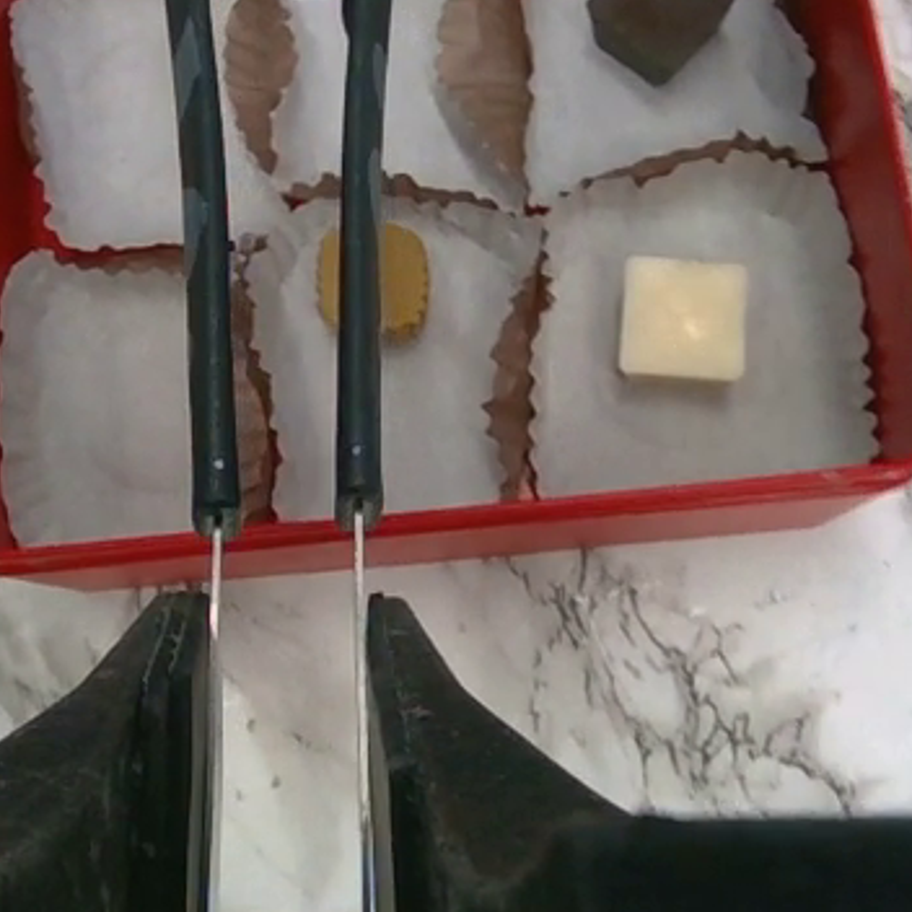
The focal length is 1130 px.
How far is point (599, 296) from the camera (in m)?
0.261
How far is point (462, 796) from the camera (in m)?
0.080
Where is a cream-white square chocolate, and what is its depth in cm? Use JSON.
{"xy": [685, 299], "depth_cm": 25.2}
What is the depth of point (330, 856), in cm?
26.4
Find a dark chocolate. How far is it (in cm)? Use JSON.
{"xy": [664, 1], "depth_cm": 26.4}
